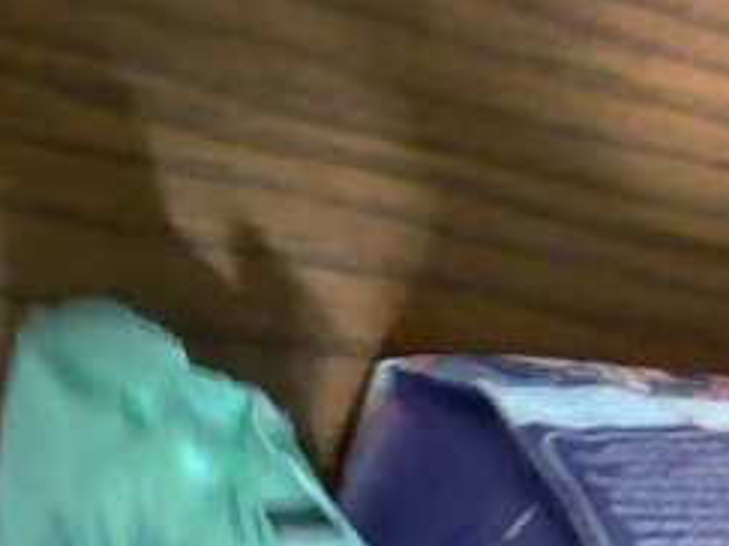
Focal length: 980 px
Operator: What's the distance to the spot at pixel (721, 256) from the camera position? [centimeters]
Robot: 16.5 cm
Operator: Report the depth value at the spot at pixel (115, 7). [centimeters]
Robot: 11.2 cm
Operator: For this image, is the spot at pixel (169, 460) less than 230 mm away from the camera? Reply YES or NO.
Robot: YES
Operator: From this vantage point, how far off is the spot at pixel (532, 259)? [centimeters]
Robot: 14.9 cm
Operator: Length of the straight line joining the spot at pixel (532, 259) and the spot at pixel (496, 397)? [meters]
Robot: 0.037 m
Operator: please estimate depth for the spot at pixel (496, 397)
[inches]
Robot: 4.6 in
